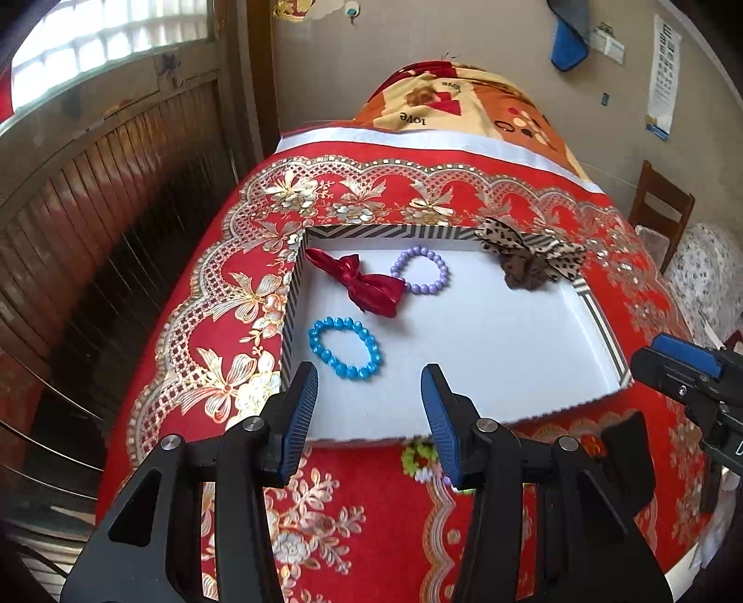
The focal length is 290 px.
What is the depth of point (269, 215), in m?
0.382
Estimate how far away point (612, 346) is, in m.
0.222
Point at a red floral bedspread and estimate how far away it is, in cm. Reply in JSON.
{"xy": [367, 524], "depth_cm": 16.2}
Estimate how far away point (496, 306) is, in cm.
28.8
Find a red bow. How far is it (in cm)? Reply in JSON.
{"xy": [377, 294], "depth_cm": 25.3}
